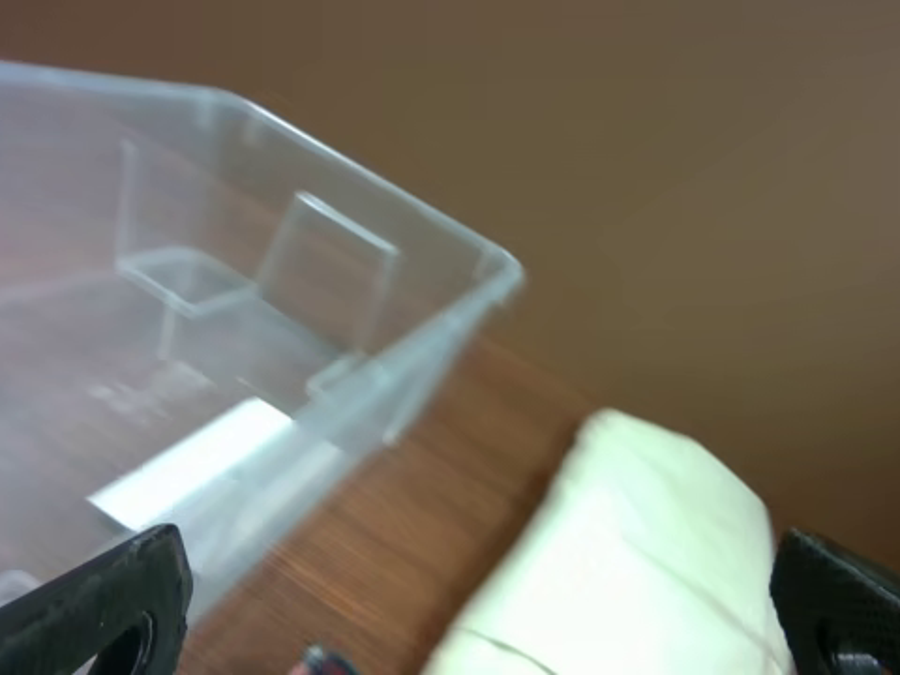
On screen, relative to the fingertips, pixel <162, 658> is lower.
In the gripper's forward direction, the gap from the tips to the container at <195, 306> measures 33.2 cm.
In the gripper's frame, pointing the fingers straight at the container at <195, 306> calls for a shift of 21.9 cm to the left and 9.1 cm down.
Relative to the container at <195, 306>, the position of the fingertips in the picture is lower.
